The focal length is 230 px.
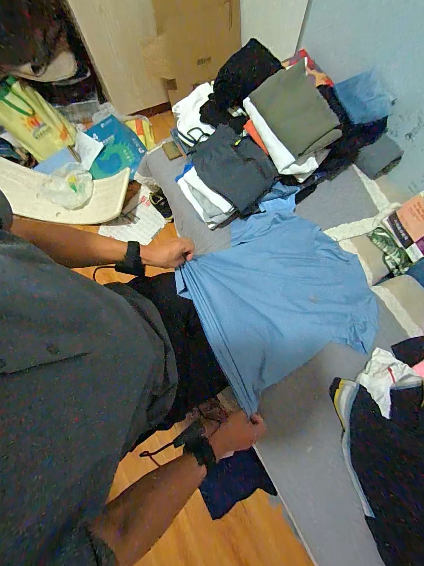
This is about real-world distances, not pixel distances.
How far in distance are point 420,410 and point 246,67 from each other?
3.358 feet

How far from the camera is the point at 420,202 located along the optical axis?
0.72 metres

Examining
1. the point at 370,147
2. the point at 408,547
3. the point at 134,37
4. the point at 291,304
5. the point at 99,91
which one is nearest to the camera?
the point at 408,547

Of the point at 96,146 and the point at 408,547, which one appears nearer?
the point at 408,547

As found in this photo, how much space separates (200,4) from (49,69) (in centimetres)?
78.3

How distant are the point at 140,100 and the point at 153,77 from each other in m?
0.15

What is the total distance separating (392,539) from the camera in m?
0.40

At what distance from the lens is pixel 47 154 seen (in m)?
1.29

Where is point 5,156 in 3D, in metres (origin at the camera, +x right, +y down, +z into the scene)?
(-1.135, -0.695, 1.240)

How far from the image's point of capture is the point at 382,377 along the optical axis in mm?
557

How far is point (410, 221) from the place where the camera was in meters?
0.72

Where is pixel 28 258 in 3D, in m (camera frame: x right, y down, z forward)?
(-0.211, -0.028, 0.260)

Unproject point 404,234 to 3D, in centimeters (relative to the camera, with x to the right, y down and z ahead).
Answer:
(60.8, -15.3, 71.4)

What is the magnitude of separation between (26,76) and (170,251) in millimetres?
1401

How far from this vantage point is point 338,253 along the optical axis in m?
0.70

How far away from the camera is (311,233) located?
2.341 feet

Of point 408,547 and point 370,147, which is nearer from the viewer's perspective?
point 408,547

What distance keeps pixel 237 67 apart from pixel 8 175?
4.142 feet

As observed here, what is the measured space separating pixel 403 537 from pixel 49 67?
2021 millimetres

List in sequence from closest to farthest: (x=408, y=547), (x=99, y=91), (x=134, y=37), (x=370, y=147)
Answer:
(x=408, y=547)
(x=370, y=147)
(x=134, y=37)
(x=99, y=91)

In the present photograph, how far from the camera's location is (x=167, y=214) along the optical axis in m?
1.18

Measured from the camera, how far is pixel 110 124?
1.26 metres

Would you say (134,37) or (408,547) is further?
(134,37)
